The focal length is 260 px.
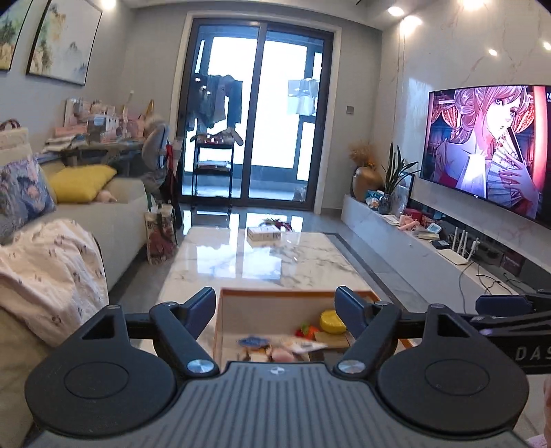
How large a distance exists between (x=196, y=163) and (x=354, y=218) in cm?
178.3

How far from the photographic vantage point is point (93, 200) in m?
1.223

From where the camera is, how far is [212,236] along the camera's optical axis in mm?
990

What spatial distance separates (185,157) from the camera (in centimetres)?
277.1

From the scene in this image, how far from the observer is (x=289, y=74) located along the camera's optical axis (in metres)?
2.673

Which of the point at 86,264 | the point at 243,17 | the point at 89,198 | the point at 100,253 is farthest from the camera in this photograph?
the point at 243,17

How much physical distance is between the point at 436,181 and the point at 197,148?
7.461 ft

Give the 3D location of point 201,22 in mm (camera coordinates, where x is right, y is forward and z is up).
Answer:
(-880, 2197, 2456)

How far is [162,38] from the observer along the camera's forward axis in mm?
2136

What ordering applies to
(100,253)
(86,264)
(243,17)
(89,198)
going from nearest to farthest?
(86,264) < (100,253) < (89,198) < (243,17)

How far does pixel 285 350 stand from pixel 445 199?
5.729ft

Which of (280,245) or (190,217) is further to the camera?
(190,217)

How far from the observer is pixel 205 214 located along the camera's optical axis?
2.646m

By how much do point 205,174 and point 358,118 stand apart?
1.850 meters

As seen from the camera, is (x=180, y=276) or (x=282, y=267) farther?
(x=282, y=267)

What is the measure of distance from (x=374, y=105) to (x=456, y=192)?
1673 mm

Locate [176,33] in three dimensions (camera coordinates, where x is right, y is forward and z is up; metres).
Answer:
(-1.148, 2.143, 2.273)

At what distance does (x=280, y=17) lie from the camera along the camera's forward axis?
2.222m

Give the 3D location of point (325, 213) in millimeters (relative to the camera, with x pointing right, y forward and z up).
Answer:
(606, 3095, 210)

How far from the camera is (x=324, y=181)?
2960 mm

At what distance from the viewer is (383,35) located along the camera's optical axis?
220.7 cm

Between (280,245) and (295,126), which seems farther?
(295,126)

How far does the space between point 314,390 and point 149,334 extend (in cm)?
6.5
